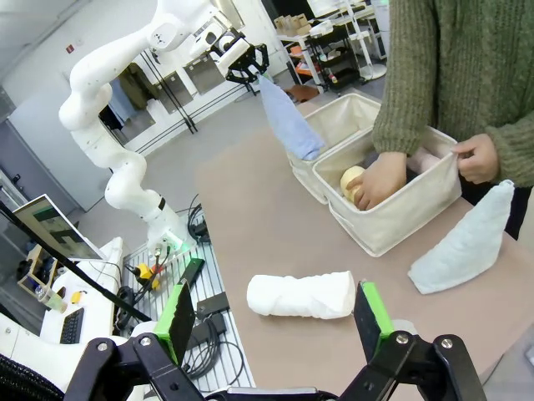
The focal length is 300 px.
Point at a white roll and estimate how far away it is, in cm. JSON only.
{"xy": [327, 296], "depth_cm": 51.6}
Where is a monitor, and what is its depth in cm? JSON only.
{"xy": [39, 213], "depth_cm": 93.3}
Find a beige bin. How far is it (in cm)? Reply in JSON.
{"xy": [380, 227], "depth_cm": 56.2}
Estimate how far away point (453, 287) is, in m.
0.483
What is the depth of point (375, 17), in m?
2.904
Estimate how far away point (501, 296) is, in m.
0.418
